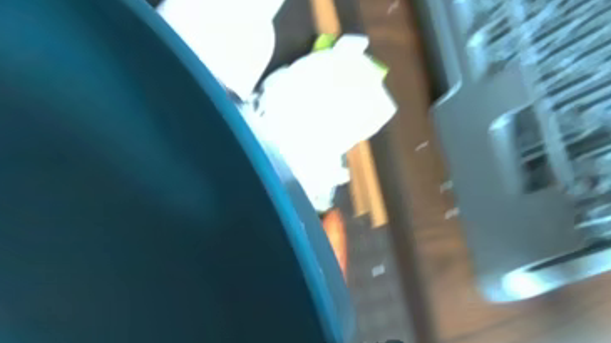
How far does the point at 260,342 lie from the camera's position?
11.5cm

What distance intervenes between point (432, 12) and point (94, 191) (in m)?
0.376

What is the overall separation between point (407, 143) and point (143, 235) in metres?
0.332

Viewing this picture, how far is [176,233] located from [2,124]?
51 millimetres

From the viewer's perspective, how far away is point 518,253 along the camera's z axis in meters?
0.393

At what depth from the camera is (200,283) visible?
12.3 centimetres

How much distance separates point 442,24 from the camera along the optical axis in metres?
0.439

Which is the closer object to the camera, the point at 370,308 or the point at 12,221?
the point at 12,221

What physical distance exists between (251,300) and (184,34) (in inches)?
7.15

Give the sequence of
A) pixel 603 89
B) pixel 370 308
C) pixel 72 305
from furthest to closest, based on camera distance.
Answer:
pixel 603 89, pixel 370 308, pixel 72 305

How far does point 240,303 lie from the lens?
0.117 meters

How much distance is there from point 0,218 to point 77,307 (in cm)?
3.0

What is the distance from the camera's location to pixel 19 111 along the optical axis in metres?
0.133

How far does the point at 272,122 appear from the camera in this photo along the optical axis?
340 mm

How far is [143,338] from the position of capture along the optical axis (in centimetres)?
13.3

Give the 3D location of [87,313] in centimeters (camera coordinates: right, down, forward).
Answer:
(-5.3, 3.5, 13.9)

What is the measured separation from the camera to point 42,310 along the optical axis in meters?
0.144

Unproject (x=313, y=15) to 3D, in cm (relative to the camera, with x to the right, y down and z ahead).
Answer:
(0.7, -12.0, 42.2)

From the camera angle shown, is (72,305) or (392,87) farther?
(392,87)

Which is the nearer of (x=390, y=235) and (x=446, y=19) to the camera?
(x=390, y=235)

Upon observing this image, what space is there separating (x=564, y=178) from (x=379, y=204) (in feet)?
0.435

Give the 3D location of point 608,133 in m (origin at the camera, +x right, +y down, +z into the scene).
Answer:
(0.316, -0.040, 0.536)

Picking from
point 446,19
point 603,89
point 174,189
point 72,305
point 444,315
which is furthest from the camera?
point 603,89
